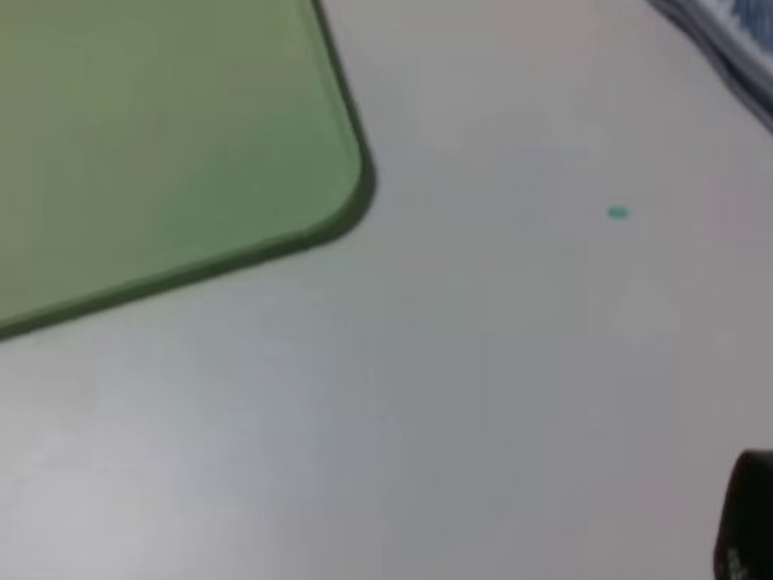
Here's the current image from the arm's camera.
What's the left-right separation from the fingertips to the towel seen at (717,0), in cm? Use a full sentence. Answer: The off-center distance of the towel seen at (717,0) from the gripper centerline is 17.3 cm right.
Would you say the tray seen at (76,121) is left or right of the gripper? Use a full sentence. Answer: In the photo, the tray seen at (76,121) is found to the left of the gripper.
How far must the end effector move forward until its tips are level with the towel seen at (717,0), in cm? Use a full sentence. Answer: Along where the gripper points, the separation between its tips and the towel seen at (717,0) is 30.7 cm.
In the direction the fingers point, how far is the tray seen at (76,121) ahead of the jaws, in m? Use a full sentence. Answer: The approach depth from the fingertips to the tray seen at (76,121) is about 0.313 m.
